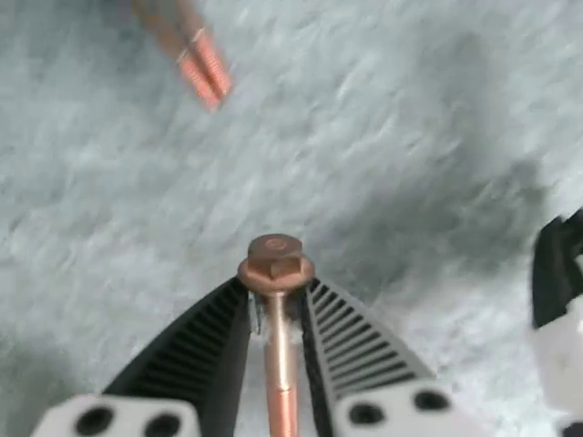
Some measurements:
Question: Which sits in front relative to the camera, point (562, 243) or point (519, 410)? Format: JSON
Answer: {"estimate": "point (562, 243)"}

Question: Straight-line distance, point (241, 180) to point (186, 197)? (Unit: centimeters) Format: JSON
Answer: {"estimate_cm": 3.2}

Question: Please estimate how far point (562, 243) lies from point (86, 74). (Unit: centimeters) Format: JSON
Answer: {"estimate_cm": 26.3}

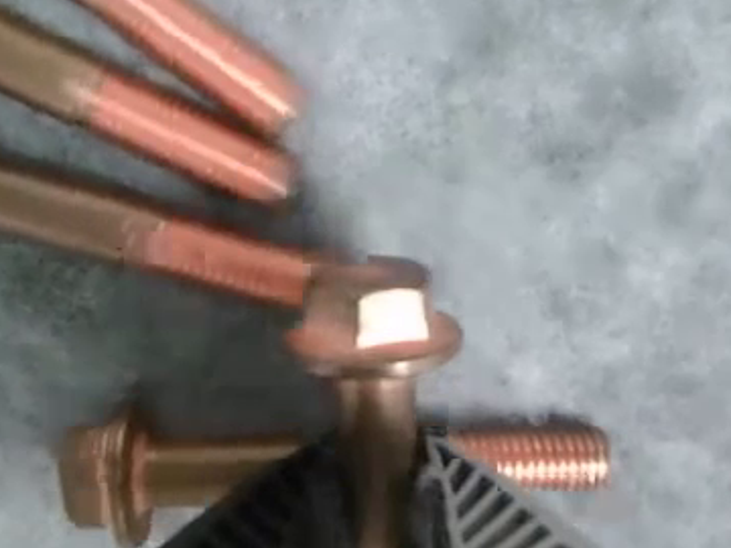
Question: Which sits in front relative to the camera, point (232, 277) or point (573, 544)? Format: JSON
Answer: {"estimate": "point (573, 544)"}

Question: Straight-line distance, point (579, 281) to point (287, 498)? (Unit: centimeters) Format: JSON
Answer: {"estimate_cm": 5.5}

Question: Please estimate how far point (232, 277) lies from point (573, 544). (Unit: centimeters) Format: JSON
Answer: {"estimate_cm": 6.0}

